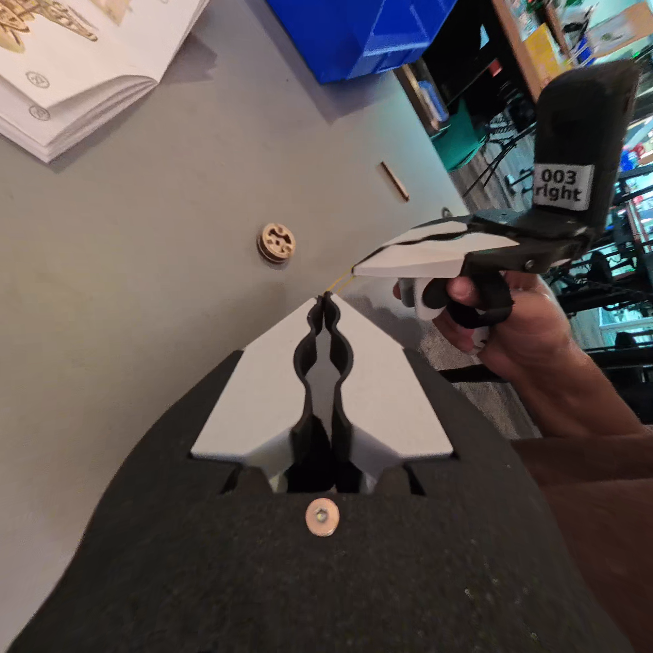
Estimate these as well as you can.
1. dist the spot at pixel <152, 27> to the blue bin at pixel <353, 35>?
roughly 6.2 inches
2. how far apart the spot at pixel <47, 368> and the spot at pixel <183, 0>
About 8.3 inches apart.
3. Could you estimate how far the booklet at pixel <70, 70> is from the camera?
It's 4.8 inches away.
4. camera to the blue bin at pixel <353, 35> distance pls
Looks like 9.0 inches.
